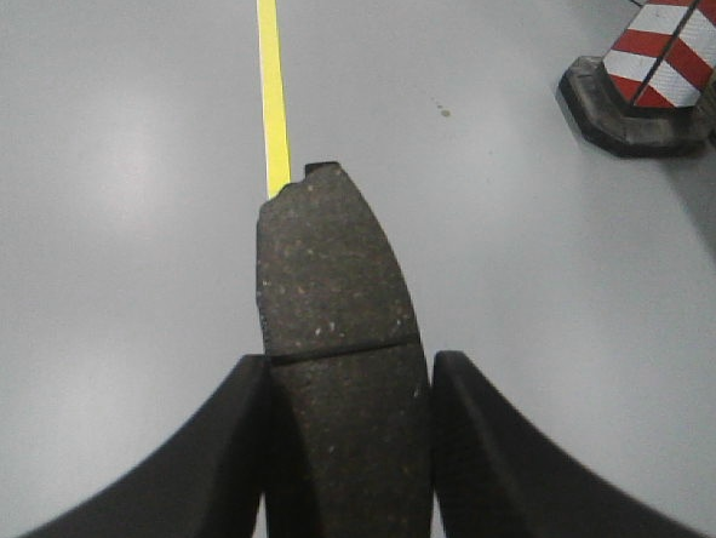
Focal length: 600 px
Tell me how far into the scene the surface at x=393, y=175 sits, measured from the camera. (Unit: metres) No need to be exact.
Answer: Approximately 1.4 metres
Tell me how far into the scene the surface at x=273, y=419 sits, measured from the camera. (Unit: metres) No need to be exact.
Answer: Approximately 0.1 metres
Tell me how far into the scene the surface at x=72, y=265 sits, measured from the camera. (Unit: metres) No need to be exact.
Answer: Approximately 1.1 metres
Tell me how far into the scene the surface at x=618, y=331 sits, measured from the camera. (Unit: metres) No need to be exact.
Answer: Approximately 1.2 metres
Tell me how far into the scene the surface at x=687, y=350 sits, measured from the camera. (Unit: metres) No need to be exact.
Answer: Approximately 1.2 metres
